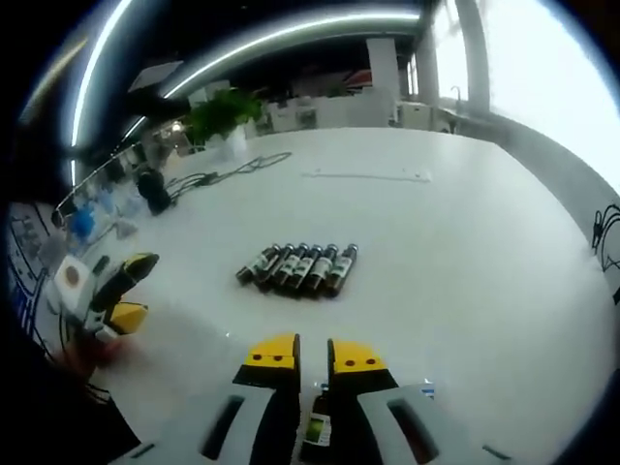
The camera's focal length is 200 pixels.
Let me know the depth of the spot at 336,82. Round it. 382 cm.
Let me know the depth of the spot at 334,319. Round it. 18 cm.
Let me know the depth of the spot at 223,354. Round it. 16 cm.
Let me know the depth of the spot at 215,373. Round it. 14 cm.
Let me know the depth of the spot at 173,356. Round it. 15 cm.
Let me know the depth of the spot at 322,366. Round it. 15 cm.
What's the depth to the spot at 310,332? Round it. 18 cm.
